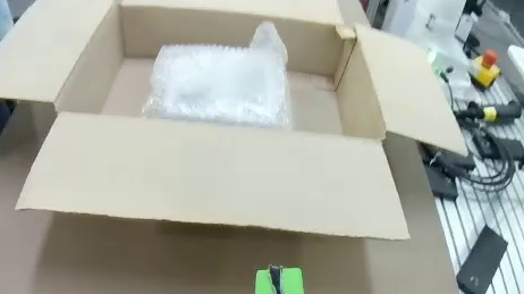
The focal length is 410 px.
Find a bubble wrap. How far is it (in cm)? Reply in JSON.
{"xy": [216, 83], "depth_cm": 50.2}
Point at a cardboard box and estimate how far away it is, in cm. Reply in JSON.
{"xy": [77, 55], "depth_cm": 45.3}
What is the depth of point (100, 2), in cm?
53.3
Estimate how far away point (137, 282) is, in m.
0.398
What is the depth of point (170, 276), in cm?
40.6
